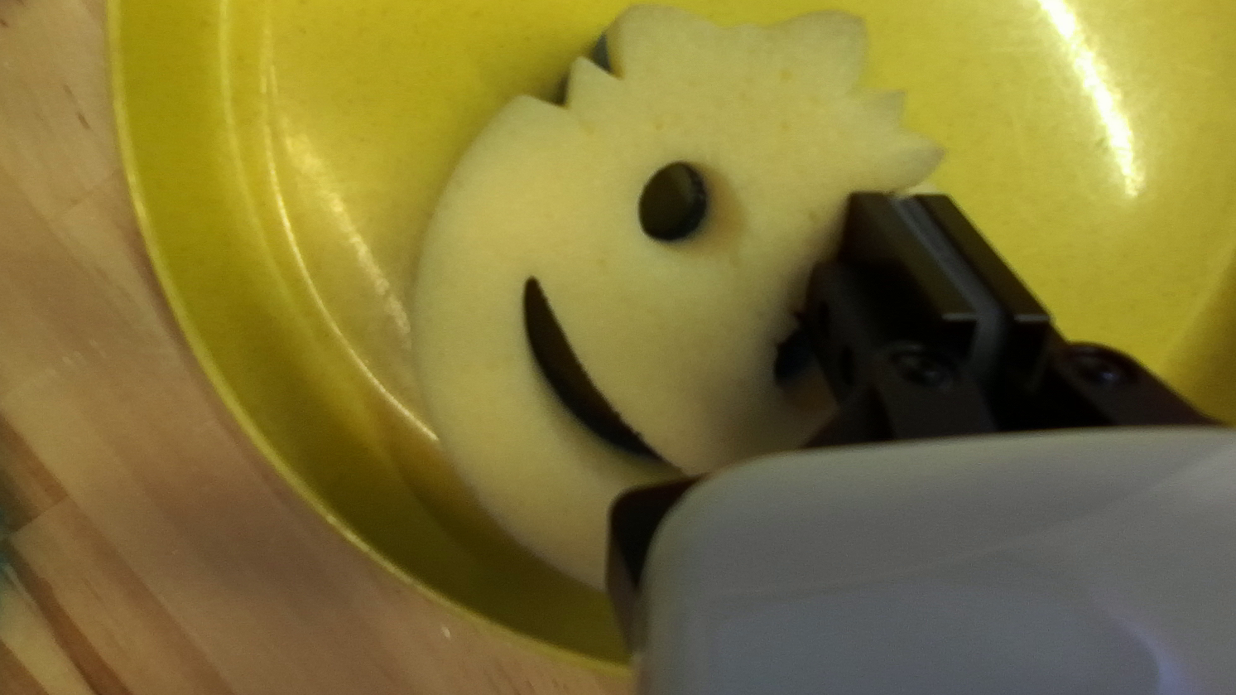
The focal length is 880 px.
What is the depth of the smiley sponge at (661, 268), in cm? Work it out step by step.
Physical size ~ 9.8 cm
Endpoints: (442, 442), (883, 92)
Size in pixels = sqrt((883 - 442)**2 + (442 - 92)**2) = 563 px
Depth = focal length * physical size / size in pixels = 880 * 9.8 / 563 = 15.3 cm
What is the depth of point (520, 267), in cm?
15.3
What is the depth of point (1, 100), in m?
0.184
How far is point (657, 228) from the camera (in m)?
0.169
